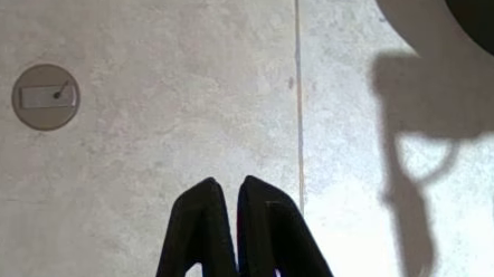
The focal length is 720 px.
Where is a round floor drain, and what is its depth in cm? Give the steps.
Pixel: (44, 92)
Opposite edges: (12, 97), (78, 97)
Apparent span = 78 - 12 = 66 px
True span ≈ 5.8 cm
Distance = focal length × true span / apparent span = 720 × 5.8 / 66 = 63.3 cm
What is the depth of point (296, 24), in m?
0.642
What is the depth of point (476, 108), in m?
0.633
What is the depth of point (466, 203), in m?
0.626
